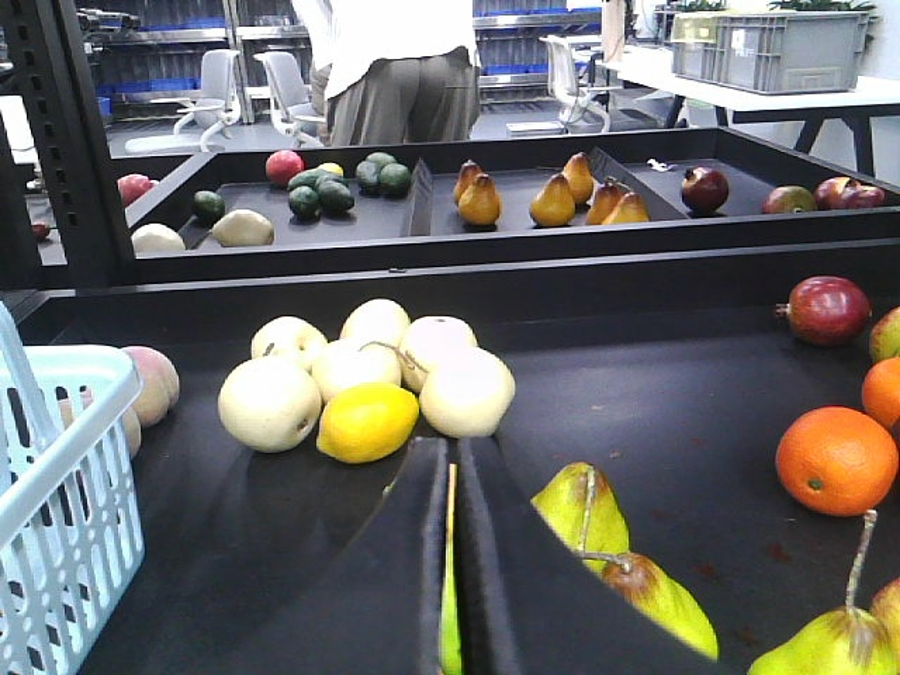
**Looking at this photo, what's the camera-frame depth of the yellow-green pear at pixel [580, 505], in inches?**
16.8 inches

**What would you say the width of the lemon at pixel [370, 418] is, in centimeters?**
8.1 centimeters

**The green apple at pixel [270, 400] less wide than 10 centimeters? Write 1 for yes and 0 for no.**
1

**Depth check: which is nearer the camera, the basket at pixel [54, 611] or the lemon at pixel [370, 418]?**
the basket

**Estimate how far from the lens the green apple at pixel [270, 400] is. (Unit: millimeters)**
589 millimeters

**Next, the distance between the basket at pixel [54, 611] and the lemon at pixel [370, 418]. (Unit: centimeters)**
25.9 centimeters

